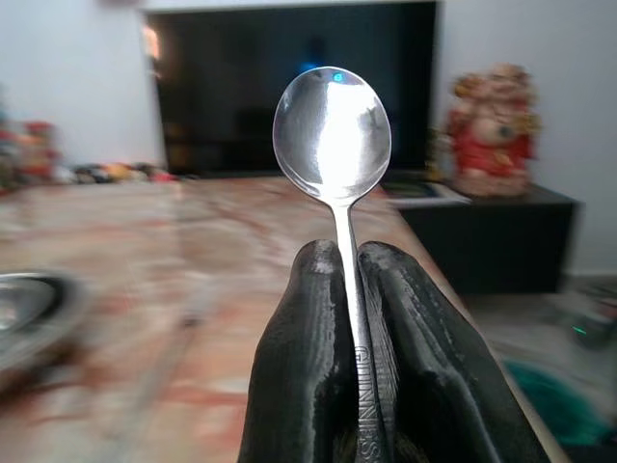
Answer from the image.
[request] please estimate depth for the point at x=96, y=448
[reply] about 8.6 in
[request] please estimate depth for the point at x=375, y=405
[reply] about 2.6 in
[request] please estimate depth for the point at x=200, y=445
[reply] about 8.6 in
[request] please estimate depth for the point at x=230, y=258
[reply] about 18.8 in
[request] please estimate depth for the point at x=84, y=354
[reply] about 11.8 in
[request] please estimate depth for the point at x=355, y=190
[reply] about 4.9 in
